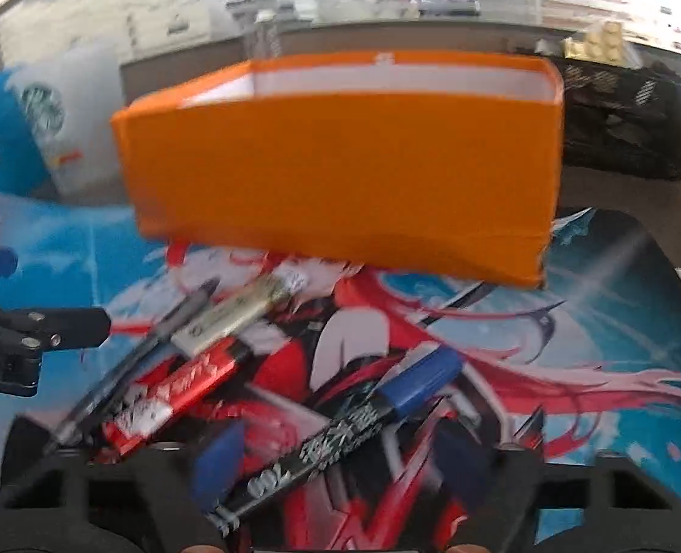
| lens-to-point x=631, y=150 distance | 367 mm. |
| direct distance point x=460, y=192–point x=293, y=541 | 171 mm. |
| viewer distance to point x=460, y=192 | 215 mm. |
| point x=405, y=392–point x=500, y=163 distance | 114 mm. |
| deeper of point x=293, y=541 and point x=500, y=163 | Point x=500, y=163. |
